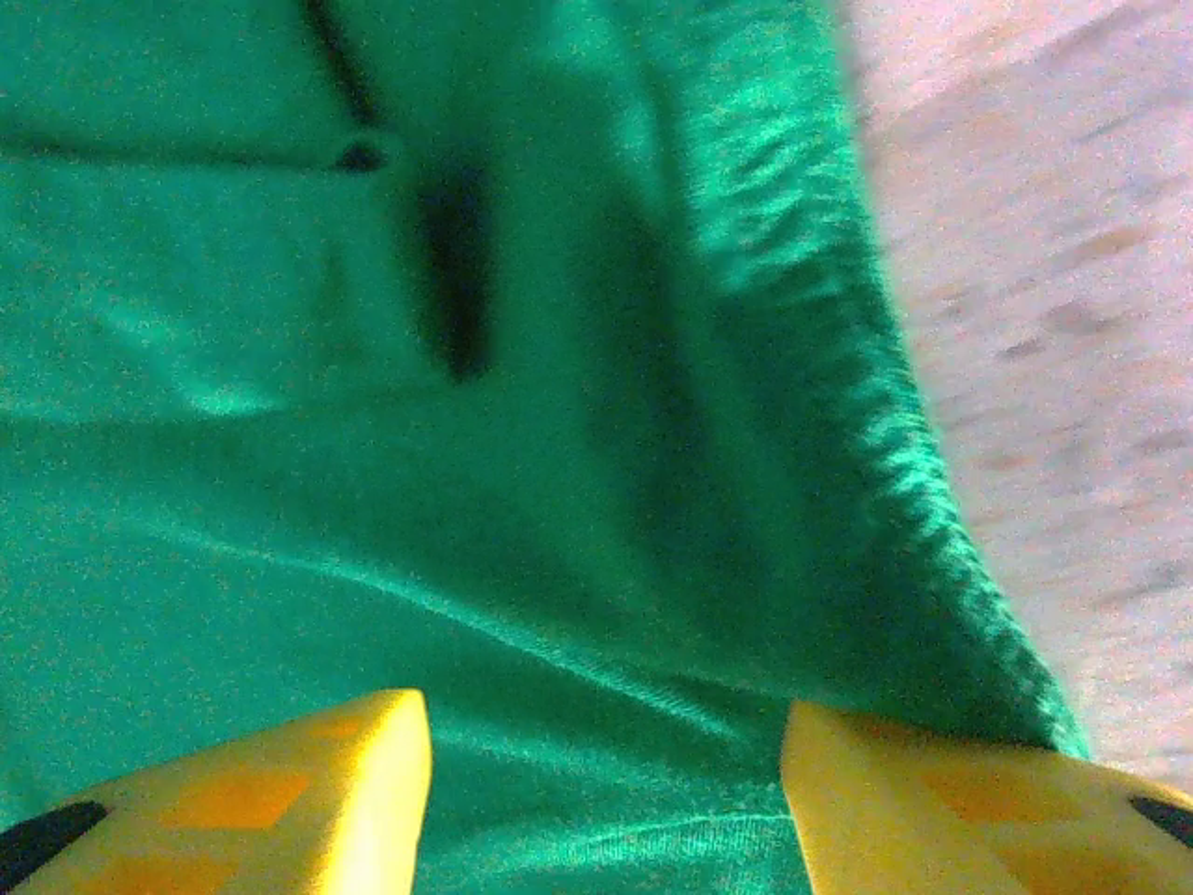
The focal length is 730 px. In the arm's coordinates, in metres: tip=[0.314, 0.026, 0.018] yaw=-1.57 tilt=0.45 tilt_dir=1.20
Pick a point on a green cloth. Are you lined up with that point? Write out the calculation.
Green cloth: pixel (515, 414)
Spot straight below the gripper: (637, 686)
Offset right in the picture ~ -0.015 m
Offset up in the picture ~ 0.038 m
Picture right, in the arm's axes = (cos(yaw), sin(yaw)) = (cos(-1.57), sin(-1.57)) = (0.001, -1.000)
Picture up, in the arm's axes = (-sin(yaw), cos(yaw)) = (1.000, 0.001)
Move = offset right * picture right + offset up * picture up = -0.015 * (0.001, -1.000) + 0.038 * (1.000, 0.001) = (0.038, 0.015) m
Goal = tip + move = (0.314, 0.026) + (0.038, 0.015) = (0.352, 0.041) m
Distance to move = sqrt(0.038**2 + 0.015**2) = 0.041 m
Lined up (within 0.02 m)? 0.041 >= 0.02, so no
